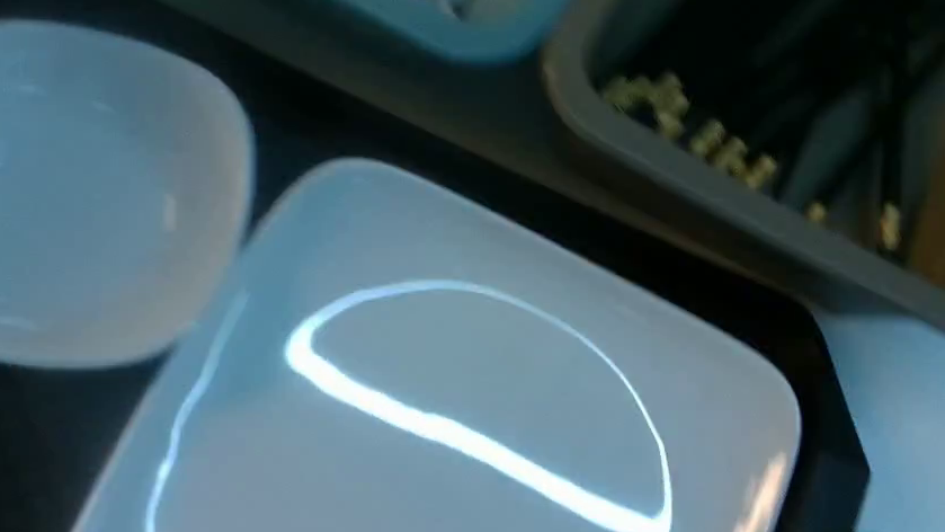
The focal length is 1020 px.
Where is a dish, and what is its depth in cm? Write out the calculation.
Pixel: (43, 195)
Endpoints: (11, 364), (102, 30)
Span in pixels = √((102 − 11)² + (364 − 30)²) = 346 px
True span ≈ 12.6 cm
Depth = focal length × true span / span in pixels = 1020 × 12.6 / 346 = 37.1 cm
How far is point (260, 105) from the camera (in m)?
0.410
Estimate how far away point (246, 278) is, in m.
0.389
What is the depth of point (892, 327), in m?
0.455
